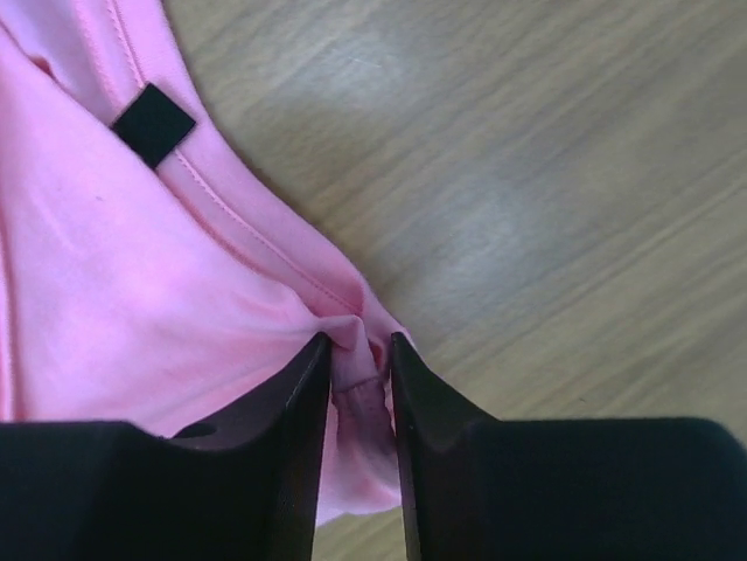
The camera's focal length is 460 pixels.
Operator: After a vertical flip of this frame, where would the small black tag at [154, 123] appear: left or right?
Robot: Left.
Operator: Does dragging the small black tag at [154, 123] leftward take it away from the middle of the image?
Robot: Yes.
